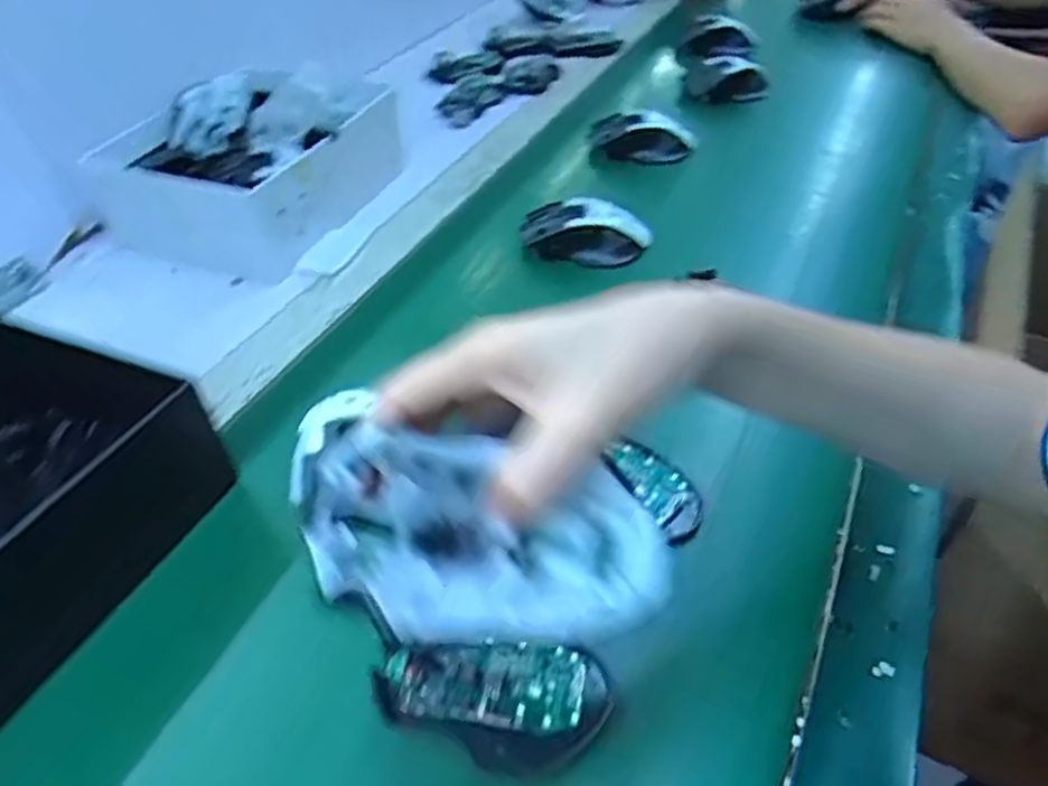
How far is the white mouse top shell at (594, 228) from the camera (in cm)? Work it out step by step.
Edges: (523, 221), (651, 244)
True size ≈ 11.4 cm
Apparent size = sqrt((651 - 523)^2 + (244 - 221)^2) = 130 px
Focal length ≈ 730 px
Distance = focal length * true size / apparent size = 730 * 11.4 / 130 = 64.0 cm
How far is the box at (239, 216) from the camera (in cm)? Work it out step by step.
Edges: (83, 188), (403, 148)
True size ≈ 31.2 cm
Apparent size = sqrt((403 - 83)^2 + (188 - 148)^2) = 322 px
Distance = focal length * true size / apparent size = 730 * 31.2 / 322 = 70.7 cm
